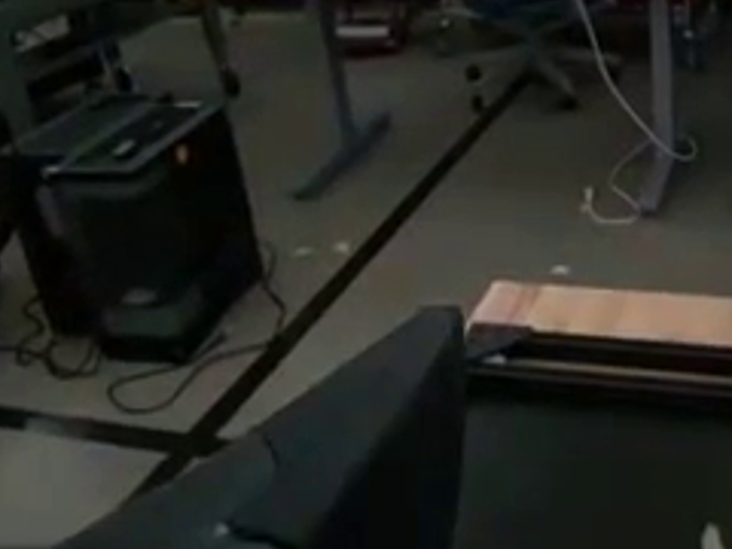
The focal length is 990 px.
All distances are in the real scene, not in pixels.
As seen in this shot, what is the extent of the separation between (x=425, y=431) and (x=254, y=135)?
405.1 cm

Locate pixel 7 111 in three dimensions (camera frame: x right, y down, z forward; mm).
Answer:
(-1184, -563, 3613)

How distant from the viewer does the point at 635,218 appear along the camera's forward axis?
2981mm

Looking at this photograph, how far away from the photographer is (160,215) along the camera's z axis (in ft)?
8.52

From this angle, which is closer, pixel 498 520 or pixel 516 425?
pixel 498 520

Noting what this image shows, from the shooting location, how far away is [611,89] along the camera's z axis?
3653mm

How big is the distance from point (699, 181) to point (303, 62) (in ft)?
7.71

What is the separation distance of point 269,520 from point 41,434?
2.63 meters

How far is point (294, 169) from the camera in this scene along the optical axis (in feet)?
12.06

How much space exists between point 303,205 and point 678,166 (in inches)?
50.56

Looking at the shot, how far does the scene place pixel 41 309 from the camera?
3.12 m

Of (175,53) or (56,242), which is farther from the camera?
(175,53)

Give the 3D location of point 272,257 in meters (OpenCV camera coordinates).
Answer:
(-0.267, -0.057, 3.158)

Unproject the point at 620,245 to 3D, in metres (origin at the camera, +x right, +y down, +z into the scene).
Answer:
(0.752, -0.083, 2.848)

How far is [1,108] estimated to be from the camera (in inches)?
141.91

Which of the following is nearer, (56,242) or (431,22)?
(56,242)

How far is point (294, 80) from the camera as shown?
4595 mm

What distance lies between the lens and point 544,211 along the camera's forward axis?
3.11m

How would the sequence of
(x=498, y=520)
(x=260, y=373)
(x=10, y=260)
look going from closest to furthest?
(x=498, y=520) < (x=260, y=373) < (x=10, y=260)

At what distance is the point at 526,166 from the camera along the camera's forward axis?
3442 millimetres

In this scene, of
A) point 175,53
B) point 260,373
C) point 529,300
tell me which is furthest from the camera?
point 175,53

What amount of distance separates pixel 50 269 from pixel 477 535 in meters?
2.28

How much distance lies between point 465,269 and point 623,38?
5.356 feet
